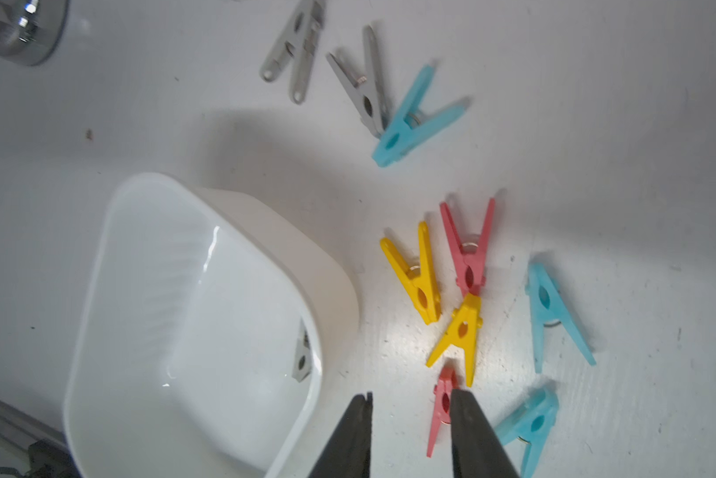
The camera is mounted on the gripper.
If a push sent the red clothespin seen at 448,372 sliding away from the grey peg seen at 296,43, which direction would it head from the camera's viewpoint, right or left? Answer: Right.
Which way would a fan aimed from the grey peg at the teal clothespin seen at 548,310 push the air, right or left as seen by the camera? Answer: Right.
Suppose the teal clothespin seen at 548,310 gets flicked horizontally so it leaves the picture as soon as possible. Does it go right or left? Answer: Right.
Suppose the planner flips the frame vertically. Which side, right or left, holds the teal-blue plastic clothespin seen at 530,422? Answer: Right.
